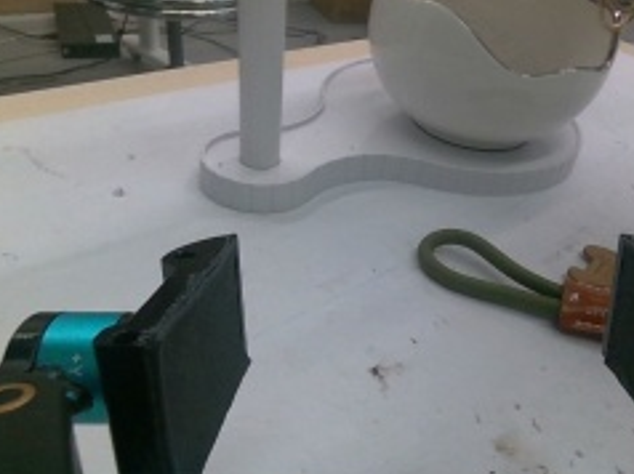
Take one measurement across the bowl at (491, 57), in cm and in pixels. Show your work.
Physical size: about 13.5 cm
Opposite edges: (371, 49), (616, 49)
Apparent size = 616 - 371 = 245 px
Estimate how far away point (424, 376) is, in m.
0.213
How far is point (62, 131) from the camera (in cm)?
31.1
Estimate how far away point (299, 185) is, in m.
0.284
